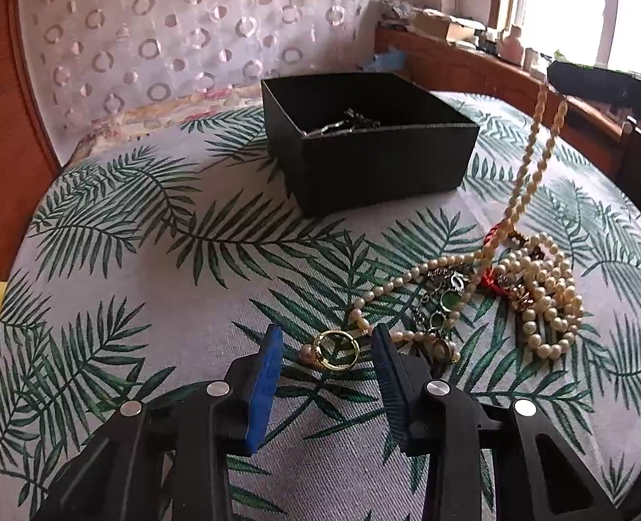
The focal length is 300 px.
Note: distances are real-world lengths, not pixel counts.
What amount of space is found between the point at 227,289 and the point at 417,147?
139 mm

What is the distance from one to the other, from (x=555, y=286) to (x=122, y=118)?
147.6 cm

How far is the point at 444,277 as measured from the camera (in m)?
0.157

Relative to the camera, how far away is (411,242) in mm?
176

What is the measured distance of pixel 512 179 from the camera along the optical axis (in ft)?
0.756

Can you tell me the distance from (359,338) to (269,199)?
0.115 m

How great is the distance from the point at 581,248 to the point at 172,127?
17.05 inches

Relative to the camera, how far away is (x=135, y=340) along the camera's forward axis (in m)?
0.130

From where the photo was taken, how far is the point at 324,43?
5.585ft

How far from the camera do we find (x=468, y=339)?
0.133 m

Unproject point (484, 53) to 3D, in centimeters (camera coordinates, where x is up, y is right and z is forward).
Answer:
(119.0, 93.7, 121.0)

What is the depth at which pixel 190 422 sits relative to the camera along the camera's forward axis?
0.062m

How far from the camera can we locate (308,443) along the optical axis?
0.341 ft

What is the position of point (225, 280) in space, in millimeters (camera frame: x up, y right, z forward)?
(-11, -52, 156)

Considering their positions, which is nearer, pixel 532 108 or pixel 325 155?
pixel 325 155

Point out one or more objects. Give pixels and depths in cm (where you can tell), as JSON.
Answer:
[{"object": "cream bead necklace", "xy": [523, 171]}, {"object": "black open box", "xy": [366, 141], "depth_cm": 15.5}, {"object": "leaf-print cloth", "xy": [143, 247], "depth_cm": 17.2}, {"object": "gold ring", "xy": [336, 349]}]

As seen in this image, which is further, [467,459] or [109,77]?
[109,77]
